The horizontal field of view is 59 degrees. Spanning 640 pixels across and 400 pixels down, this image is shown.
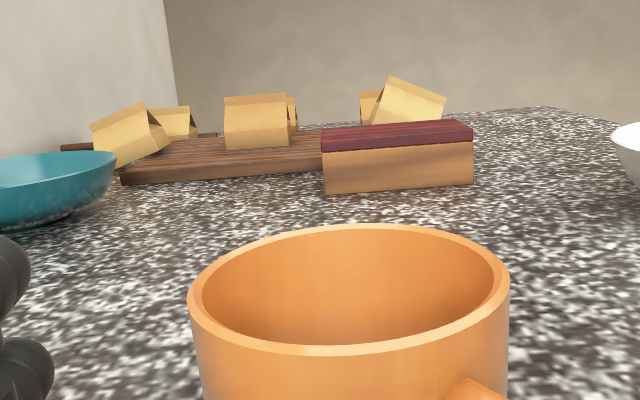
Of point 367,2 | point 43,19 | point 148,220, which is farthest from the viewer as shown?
point 367,2

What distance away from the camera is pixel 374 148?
0.633 meters

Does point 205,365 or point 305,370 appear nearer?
point 305,370

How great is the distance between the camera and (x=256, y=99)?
0.887 m

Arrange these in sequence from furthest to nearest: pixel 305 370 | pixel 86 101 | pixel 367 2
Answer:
pixel 367 2
pixel 86 101
pixel 305 370

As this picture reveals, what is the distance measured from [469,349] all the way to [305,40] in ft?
16.860

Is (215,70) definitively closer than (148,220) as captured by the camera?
No

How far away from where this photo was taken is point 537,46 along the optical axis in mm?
5029

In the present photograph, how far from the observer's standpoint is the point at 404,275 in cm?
20.0

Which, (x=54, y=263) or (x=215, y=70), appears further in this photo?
(x=215, y=70)

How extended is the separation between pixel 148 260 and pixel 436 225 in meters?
0.256

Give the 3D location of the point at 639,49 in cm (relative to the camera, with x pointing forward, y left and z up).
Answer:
(501.9, -283.5, 133.5)

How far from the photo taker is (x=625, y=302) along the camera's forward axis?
34.2cm

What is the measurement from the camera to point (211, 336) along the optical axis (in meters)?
0.135

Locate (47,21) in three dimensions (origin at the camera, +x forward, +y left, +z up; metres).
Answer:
(1.189, 0.573, 0.375)

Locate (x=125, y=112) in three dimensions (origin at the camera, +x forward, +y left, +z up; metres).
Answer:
(0.896, 0.308, 0.139)

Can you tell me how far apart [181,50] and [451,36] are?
7.934ft

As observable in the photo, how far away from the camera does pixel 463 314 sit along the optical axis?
183 millimetres

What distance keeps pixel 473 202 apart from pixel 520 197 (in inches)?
1.94

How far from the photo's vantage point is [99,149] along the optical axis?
2.907 ft

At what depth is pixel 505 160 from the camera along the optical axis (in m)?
0.750

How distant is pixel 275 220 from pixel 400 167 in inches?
6.37

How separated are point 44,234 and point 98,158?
15.4 centimetres
